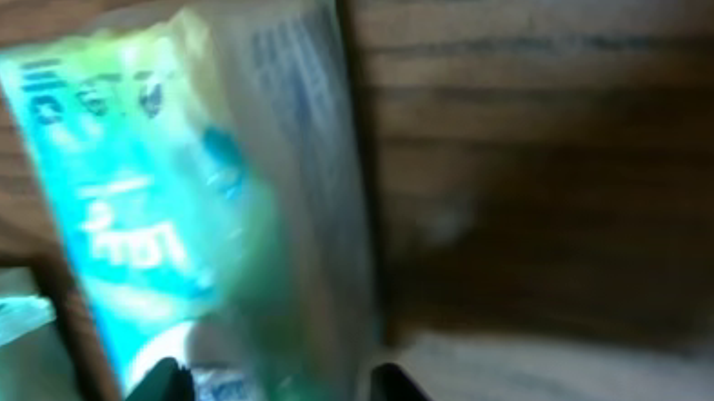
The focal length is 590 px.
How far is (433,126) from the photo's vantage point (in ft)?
0.290

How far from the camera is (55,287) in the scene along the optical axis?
0.516ft

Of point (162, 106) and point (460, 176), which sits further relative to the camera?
point (460, 176)

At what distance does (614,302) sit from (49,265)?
5.40 inches

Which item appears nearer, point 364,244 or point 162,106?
point 162,106

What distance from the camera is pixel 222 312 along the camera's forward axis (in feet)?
0.271

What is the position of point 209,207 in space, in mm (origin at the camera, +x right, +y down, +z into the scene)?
(-19, 1, 74)

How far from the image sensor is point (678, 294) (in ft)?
0.278

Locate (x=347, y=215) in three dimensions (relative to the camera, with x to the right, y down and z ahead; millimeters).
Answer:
(-2, 2, 92)

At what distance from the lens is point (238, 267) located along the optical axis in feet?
0.254

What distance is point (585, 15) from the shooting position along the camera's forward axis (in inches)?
2.90

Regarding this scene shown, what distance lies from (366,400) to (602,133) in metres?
0.057

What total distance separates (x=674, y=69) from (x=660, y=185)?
0.60 inches

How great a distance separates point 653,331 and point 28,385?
0.472 feet

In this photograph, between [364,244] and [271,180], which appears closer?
[271,180]

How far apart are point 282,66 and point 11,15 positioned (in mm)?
80

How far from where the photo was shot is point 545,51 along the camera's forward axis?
0.077 metres

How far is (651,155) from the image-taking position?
78 millimetres

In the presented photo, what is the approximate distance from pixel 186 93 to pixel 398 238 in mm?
47

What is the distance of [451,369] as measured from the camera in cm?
10.8

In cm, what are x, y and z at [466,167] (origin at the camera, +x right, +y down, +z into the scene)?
(1.6, -0.5, 8.9)
